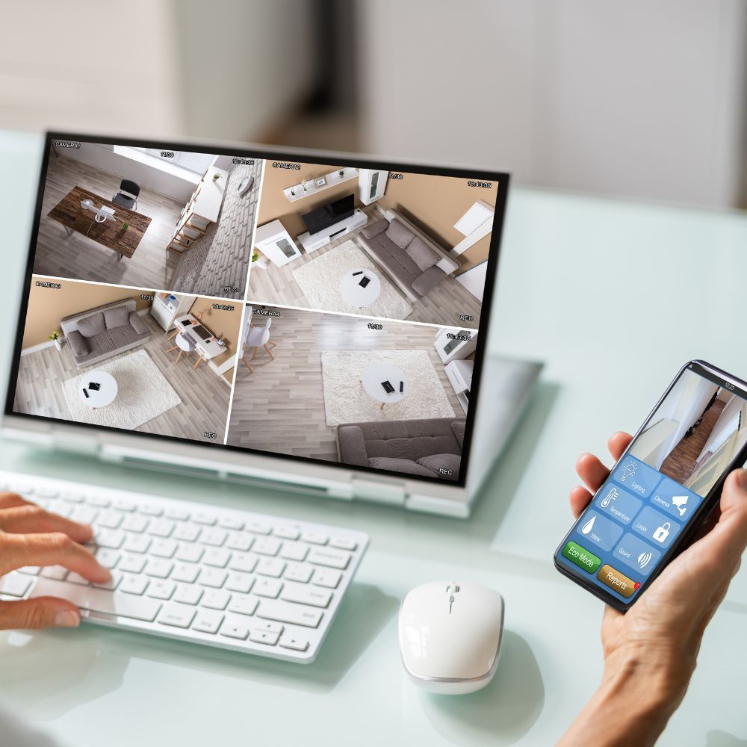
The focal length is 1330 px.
**Question:** Give me the width of the white wireless mouse, please.
A) 2.5 centimeters B) 9.1 centimeters C) 3.9 centimeters D) 5.9 centimeters
**Answer:** D

**Question:** What is the longest measurement of the laptop screen @ (260,302)?
A) 30.2 centimeters B) 61.7 centimeters
**Answer:** A

**Question:** Could you tell me how far apart the laptop screen @ (260,302) and the keyboard key @ (98,599) really are?
A) 34.2 centimeters B) 21.4 centimeters C) 13.4 centimeters D) 54.7 centimeters
**Answer:** B

**Question:** Along whichever side is longest, how long is the keyboard key @ (98,599)?
A) 7.7 centimeters B) 15.4 centimeters
**Answer:** A

